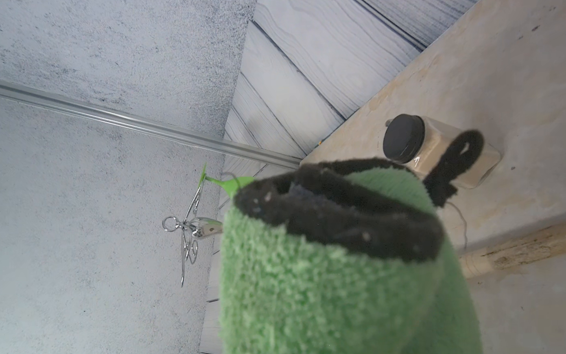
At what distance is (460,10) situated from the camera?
0.374 m

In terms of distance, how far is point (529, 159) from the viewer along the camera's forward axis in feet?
0.797

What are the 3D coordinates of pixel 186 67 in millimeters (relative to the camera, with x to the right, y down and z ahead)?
(-188, -193, 566)

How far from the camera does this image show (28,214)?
632 mm

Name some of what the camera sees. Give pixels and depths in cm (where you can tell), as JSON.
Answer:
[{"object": "black lid", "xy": [403, 136], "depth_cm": 25.4}, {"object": "green fluffy rag", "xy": [342, 315]}]

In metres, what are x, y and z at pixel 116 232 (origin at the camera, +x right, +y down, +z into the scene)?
(-0.424, 0.134, 0.687)

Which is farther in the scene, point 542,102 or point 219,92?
point 219,92

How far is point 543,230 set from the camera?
206 mm

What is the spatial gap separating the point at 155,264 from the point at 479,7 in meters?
0.775

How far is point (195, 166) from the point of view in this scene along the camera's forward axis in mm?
798

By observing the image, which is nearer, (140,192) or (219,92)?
(219,92)

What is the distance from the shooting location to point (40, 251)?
62.1cm

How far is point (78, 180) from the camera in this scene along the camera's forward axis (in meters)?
0.686

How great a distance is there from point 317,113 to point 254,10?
24.4 cm

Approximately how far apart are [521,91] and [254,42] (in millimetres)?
369

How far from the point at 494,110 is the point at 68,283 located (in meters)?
0.848

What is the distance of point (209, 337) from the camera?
0.700 m

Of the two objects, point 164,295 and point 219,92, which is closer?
point 219,92
